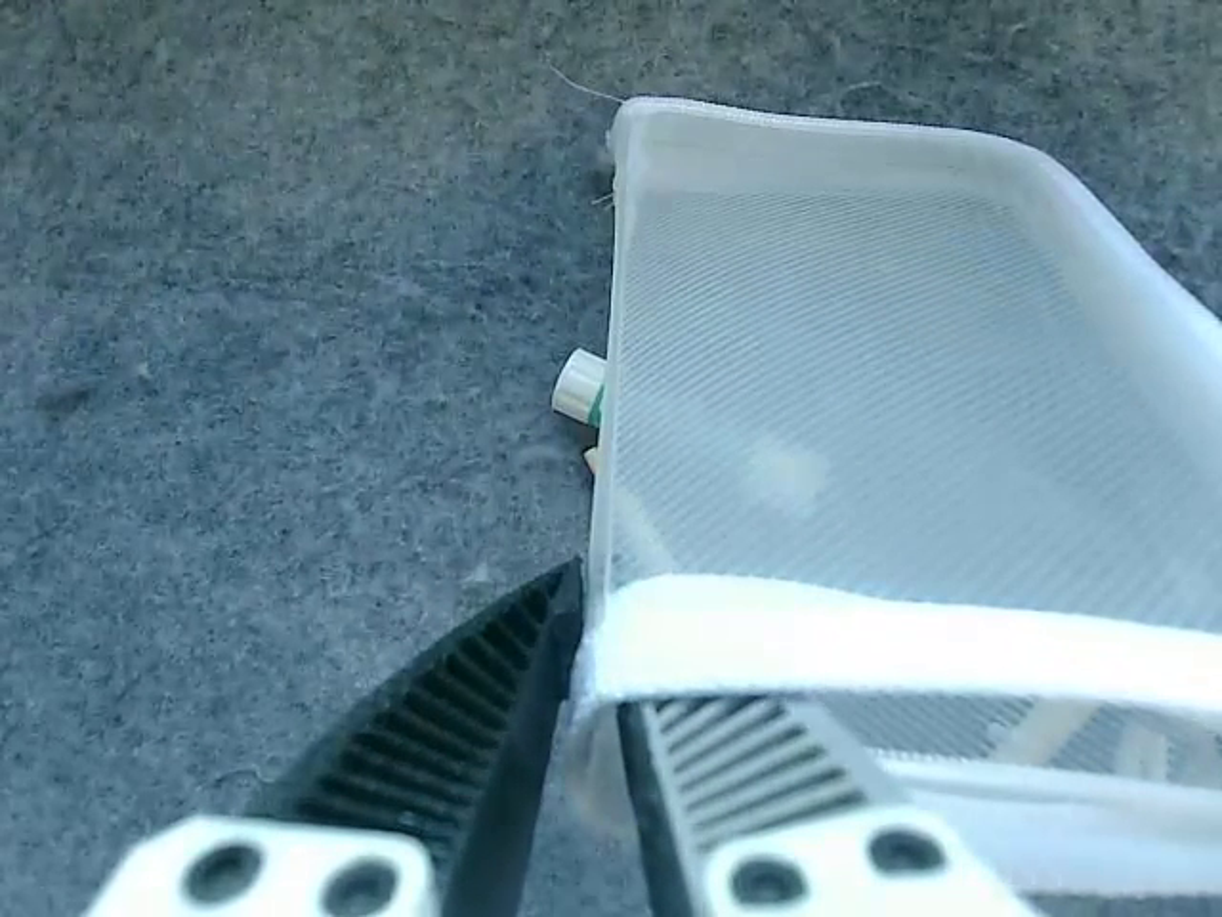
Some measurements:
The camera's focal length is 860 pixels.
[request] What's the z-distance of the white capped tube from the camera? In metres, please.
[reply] Approximately 0.253 metres
